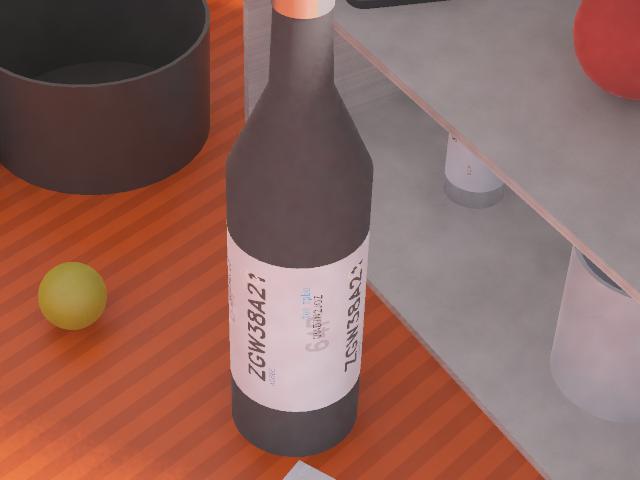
> How far back from the lens is the ball at (72, 295)?
roughly 83.2 cm
> how far away is point (588, 287) from the camera in this shot
roughly 76.1 cm
> Need the camera-distance difference: point (534, 291) minus point (590, 146).
roughly 16.2 cm
> How far away does point (555, 277) sit from the point where this was shot?
roughly 90.0 cm
> the depth at point (219, 66)?
roughly 108.4 cm
